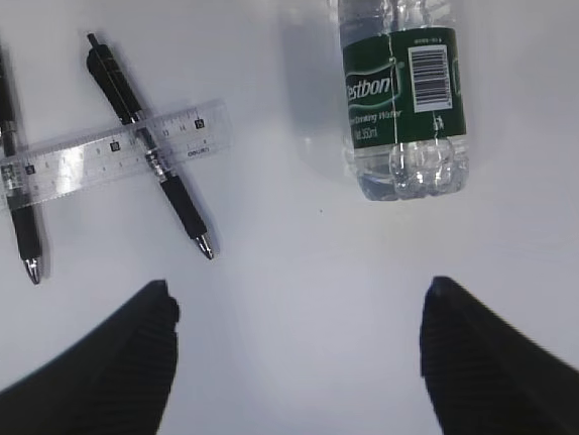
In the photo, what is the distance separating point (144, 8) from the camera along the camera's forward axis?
0.286 meters

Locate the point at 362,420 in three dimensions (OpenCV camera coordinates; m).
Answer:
(0.046, 0.128, 0.322)

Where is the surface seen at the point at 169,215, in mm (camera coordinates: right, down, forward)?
(-72, -1, 302)

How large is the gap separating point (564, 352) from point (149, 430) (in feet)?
0.967

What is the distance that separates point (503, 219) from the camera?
30.3 cm

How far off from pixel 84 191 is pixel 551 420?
0.286 metres

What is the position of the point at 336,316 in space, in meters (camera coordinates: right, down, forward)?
(0.029, 0.061, 0.312)

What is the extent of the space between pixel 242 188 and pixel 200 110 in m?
0.053

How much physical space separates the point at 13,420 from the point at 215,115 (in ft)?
0.798

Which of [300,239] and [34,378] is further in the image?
[300,239]

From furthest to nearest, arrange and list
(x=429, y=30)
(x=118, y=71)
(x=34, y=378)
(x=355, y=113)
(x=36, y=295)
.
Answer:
(x=36, y=295)
(x=118, y=71)
(x=355, y=113)
(x=429, y=30)
(x=34, y=378)

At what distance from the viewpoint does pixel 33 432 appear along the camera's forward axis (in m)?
0.065

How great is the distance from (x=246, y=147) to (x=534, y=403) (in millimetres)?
245

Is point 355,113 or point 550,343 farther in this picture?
point 550,343

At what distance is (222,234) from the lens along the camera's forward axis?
30.5 cm

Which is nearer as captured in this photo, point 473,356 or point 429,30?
point 473,356

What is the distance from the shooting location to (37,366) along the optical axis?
1.035 feet

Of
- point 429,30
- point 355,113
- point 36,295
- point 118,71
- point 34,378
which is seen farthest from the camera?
point 36,295

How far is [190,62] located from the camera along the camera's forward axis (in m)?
0.290

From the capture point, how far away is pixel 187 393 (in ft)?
1.045

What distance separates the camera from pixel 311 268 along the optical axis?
0.308 m

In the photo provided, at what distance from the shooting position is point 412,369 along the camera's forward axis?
12.47 inches
